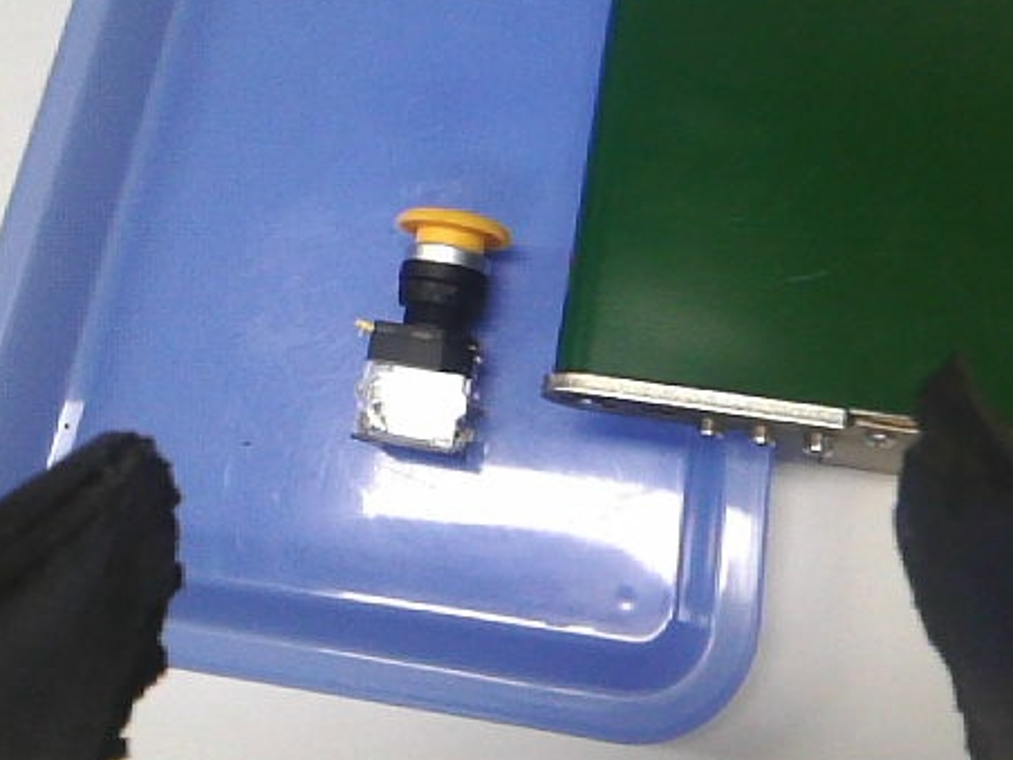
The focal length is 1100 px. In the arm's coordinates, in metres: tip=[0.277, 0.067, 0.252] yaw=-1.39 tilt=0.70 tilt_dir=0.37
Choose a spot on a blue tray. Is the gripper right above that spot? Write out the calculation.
Blue tray: at (133, 202)
Where the gripper would land: (622, 601)
Gap right in the image ≈ -0.175 m
Gap up in the image ≈ 0.134 m
Image right, in the arm's axes = (cos(yaw), sin(yaw)) = (cos(-1.39), sin(-1.39)) = (0.180, -0.984)
Image up, in the arm's axes = (-sin(yaw), cos(yaw)) = (0.984, 0.180)
Move = gap right × image right + gap up × image up = -0.175 × (0.180, -0.984) + 0.134 × (0.984, 0.180) = (0.100, 0.196) m
Goal = tip + move = (0.277, 0.067) + (0.100, 0.196) = (0.377, 0.263) m
Length of the move = √(0.100² + 0.196²) = 0.220 m
Lined up (within 0.02 m)? 0.220 ≥ 0.02, so no
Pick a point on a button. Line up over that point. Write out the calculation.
Button: at (426, 332)
Where the gripper would land: (622, 601)
Gap right in the image ≈ -0.059 m
Gap up in the image ≈ 0.078 m
Image right, in the arm's axes = (cos(yaw), sin(yaw)) = (cos(-1.39), sin(-1.39)) = (0.180, -0.984)
Image up, in the arm's axes = (-sin(yaw), cos(yaw)) = (0.984, 0.180)
Move = gap right × image right + gap up × image up = -0.059 × (0.180, -0.984) + 0.078 × (0.984, 0.180) = (0.066, 0.072) m
Goal = tip + move = (0.277, 0.067) + (0.066, 0.072) = (0.343, 0.139) m
Length of the move = √(0.066² + 0.072²) = 0.098 m
Lined up to begin with (within 0.02 m)? 0.098 ≥ 0.02, so no
